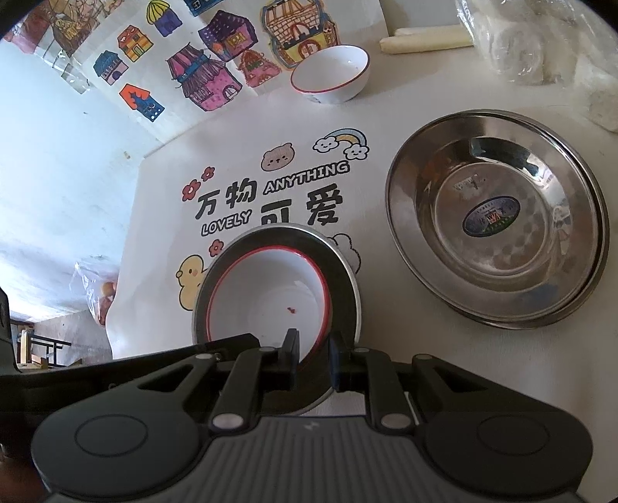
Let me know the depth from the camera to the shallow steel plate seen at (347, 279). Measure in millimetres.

152 millimetres

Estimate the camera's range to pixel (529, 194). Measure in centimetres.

16.6 centimetres

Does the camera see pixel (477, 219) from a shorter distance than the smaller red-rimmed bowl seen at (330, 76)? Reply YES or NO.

YES

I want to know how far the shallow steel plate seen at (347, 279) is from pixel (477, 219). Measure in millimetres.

112 millimetres

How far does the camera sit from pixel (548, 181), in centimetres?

15.4 centimetres

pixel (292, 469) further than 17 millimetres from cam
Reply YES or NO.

YES

